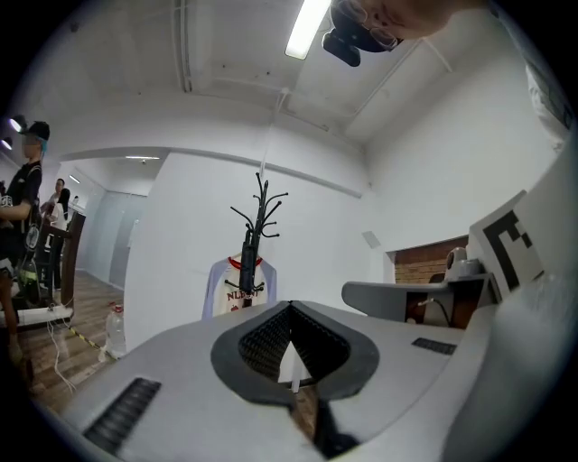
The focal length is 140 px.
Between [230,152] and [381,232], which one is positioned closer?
[230,152]

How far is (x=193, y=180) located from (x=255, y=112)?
1.36 m

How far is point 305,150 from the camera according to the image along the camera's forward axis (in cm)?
158.0

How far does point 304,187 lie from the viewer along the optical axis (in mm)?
1480

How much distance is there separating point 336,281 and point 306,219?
690mm

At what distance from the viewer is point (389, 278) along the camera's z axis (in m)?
1.30

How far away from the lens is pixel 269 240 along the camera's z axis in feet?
3.91

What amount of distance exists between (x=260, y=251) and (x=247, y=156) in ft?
3.30

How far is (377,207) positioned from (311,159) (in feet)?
3.39

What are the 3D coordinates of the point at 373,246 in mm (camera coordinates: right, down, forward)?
(1014, 198, 1496)

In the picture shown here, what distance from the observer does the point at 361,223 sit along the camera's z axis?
1582 mm

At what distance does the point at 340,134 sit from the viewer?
6.077ft

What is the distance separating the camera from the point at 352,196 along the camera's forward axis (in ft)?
5.49

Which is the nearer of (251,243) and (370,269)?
(251,243)

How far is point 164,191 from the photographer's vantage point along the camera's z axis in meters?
1.02

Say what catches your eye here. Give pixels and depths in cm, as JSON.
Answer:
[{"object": "umbrella", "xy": [247, 268], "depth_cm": 71.7}]

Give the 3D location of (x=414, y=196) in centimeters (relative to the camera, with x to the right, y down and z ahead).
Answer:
(131.6, -36.2, 111.3)

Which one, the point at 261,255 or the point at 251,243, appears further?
the point at 261,255
